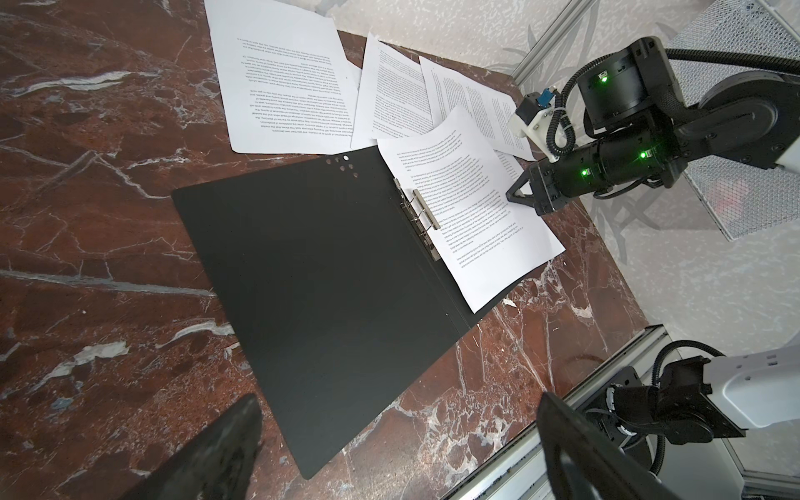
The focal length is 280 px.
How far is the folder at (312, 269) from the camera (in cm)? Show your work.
Physical size: about 32.0 cm
Edge pixels: (227, 178), (415, 380)
Size in pixels = sqrt((415 - 227)^2 + (380 - 178)^2) = 276 px
Depth = focal length * physical size / size in pixels = 280 * 32.0 / 276 = 32.5 cm
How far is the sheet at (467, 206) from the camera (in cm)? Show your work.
Physical size: about 30.1 cm
Edge pixels: (419, 136), (517, 278)
Size in pixels = sqrt((517 - 419)^2 + (278 - 136)^2) = 173 px
Depth = focal length * physical size / size in pixels = 280 * 30.1 / 173 = 48.7 cm
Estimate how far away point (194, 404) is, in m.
0.245
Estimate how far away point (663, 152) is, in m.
0.286
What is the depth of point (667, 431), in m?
0.395
